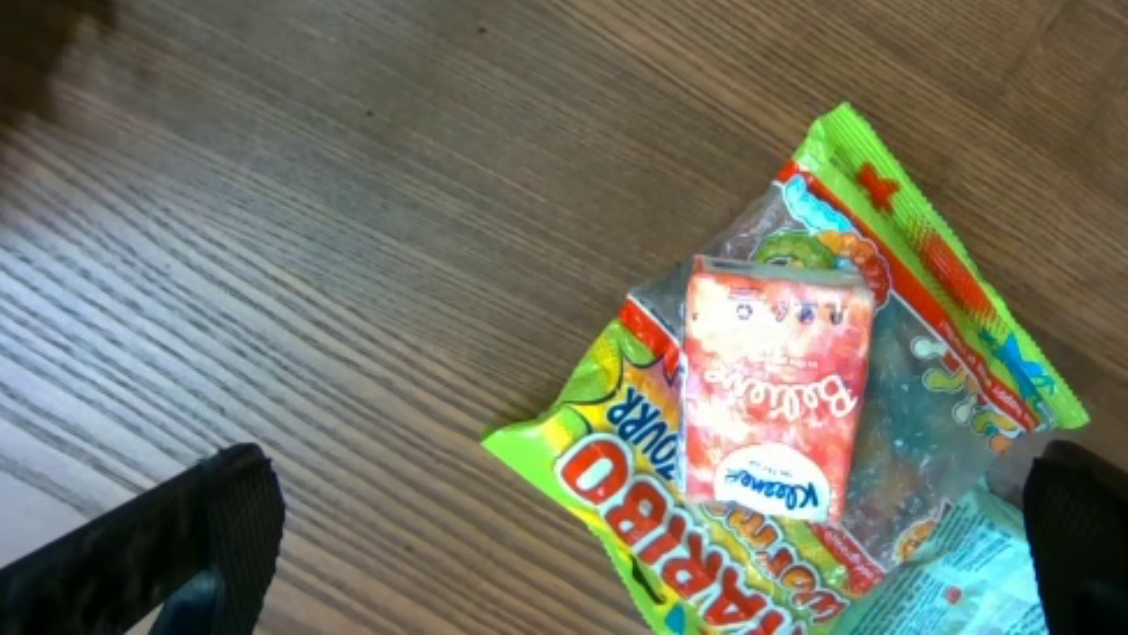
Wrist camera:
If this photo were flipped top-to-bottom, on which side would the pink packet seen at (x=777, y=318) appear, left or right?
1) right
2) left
1)
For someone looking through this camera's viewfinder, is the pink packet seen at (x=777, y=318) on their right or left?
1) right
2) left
1)
